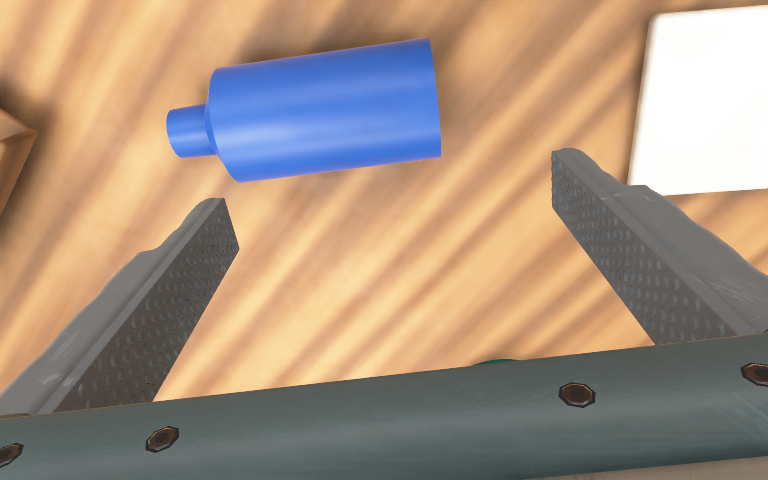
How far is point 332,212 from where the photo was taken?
38.2cm

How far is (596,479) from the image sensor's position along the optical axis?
5.8 centimetres

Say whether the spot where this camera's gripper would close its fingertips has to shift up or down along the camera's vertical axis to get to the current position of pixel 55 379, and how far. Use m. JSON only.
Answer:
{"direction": "down", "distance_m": 0.045}

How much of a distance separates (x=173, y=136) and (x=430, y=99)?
0.506ft

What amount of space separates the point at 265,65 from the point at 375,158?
0.08 m

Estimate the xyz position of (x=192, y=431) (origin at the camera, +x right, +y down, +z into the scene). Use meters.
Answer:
(-0.028, 0.028, 0.075)

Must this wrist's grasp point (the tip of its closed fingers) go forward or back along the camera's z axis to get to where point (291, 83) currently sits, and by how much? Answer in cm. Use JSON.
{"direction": "forward", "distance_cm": 7.6}

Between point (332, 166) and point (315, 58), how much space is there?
0.201 ft

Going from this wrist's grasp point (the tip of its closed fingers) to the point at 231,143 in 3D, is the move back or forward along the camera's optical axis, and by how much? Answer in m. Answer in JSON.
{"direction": "forward", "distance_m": 0.082}

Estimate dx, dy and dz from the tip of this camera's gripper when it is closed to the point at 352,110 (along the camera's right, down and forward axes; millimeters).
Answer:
(-19, -55, 73)

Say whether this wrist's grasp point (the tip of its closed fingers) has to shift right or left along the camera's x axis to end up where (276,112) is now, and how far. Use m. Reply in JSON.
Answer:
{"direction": "left", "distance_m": 0.061}

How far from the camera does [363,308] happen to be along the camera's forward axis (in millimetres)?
419

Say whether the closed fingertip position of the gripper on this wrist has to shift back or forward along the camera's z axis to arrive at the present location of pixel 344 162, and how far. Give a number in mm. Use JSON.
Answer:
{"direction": "forward", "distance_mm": 96}

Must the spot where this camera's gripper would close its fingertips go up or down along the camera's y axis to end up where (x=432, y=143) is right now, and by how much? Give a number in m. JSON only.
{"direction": "up", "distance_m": 0.039}

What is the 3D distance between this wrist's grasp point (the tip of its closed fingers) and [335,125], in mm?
94

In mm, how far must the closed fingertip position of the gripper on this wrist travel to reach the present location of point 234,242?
65

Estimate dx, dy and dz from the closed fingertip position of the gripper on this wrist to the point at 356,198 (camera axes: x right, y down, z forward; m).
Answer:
(-0.022, -0.015, 0.169)

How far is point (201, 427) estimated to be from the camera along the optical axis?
7.5 cm

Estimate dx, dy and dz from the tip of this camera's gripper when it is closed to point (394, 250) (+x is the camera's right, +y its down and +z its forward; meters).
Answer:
(0.006, 0.023, 0.188)

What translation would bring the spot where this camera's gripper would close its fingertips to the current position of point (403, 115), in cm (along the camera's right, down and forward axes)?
(0.9, -5.2, 7.3)
